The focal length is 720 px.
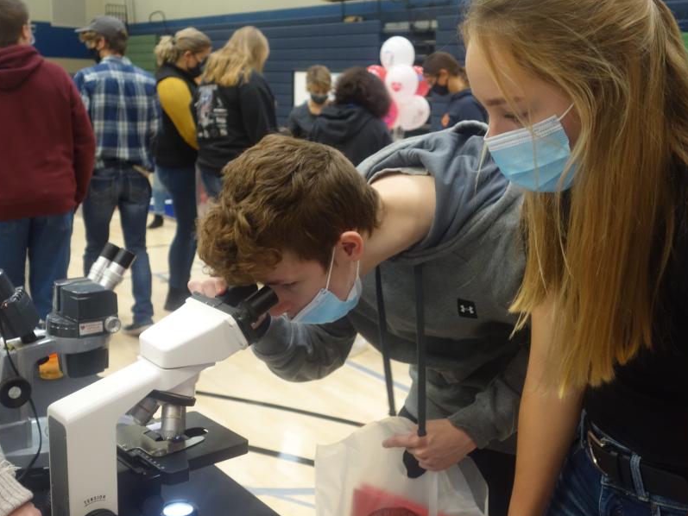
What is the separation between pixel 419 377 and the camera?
48.0 inches

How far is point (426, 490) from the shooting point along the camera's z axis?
1.22m

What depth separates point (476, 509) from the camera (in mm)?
1206

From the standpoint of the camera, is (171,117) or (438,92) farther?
(438,92)

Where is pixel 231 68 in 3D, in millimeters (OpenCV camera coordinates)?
(-577, -975, 3740)

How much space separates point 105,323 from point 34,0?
40.2 ft

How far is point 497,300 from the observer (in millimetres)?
1186

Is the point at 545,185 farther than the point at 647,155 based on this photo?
Yes

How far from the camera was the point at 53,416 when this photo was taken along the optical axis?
881mm

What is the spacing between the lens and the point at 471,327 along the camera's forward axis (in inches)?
49.2

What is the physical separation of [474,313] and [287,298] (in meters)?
0.32

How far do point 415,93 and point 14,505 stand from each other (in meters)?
4.90

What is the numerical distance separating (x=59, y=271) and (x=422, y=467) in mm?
2400

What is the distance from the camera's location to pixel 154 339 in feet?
2.96

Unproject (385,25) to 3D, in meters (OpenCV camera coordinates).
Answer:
(0.41, -2.31, 7.21)

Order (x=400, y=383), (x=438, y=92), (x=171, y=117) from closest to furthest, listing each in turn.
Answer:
(x=400, y=383), (x=171, y=117), (x=438, y=92)

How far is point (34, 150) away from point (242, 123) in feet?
3.97

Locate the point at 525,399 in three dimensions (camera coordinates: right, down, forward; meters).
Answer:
(0.28, 0.22, 1.12)

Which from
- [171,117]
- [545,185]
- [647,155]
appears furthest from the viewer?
[171,117]

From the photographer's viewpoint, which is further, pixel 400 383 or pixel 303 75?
pixel 303 75

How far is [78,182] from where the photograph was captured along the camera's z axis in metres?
3.15

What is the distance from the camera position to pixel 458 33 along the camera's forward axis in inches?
40.6

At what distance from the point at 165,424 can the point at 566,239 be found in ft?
2.02
